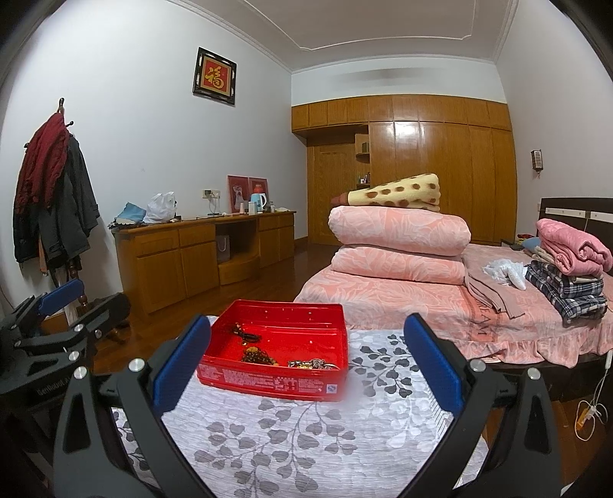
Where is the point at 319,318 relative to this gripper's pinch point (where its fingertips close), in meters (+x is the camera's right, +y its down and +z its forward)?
(0.024, 0.114, 0.388)

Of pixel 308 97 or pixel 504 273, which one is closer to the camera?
pixel 504 273

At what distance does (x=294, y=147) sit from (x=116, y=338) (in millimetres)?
3717

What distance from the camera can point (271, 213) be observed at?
8.471 feet

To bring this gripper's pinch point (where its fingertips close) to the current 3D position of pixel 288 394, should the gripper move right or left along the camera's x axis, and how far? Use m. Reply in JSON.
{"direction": "left", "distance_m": 0.031}

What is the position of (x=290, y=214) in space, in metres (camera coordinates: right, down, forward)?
(-0.228, -0.474, 3.009)

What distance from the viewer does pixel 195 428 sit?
8.93 inches

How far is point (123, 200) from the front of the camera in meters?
1.46

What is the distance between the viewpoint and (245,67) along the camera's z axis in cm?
239.2

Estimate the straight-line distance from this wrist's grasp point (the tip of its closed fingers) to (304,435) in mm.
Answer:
232

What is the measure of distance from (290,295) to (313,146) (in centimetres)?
310.6

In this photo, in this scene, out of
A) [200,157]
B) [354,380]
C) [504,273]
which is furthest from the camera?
[200,157]

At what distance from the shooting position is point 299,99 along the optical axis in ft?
11.34

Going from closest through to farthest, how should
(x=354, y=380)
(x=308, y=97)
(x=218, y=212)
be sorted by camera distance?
(x=354, y=380), (x=218, y=212), (x=308, y=97)

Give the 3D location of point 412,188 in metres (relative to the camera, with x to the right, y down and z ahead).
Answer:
(0.463, -0.281, 0.949)

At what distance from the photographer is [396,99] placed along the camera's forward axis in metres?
2.79

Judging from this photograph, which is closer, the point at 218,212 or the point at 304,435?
the point at 304,435

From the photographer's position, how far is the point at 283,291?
2.03 m

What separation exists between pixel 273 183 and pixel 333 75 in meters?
2.18

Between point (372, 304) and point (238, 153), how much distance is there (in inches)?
99.89

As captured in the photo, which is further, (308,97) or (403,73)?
(308,97)

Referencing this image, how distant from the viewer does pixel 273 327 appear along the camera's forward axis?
52.8 centimetres

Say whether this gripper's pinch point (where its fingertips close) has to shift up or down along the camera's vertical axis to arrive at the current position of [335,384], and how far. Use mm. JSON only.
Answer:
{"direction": "down", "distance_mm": 153}

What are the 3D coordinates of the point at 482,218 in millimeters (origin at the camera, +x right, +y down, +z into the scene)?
(2441, -460, 2606)

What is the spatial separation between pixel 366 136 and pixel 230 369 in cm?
371.4

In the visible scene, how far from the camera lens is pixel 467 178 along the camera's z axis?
102.66 inches

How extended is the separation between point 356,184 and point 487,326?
10.899ft
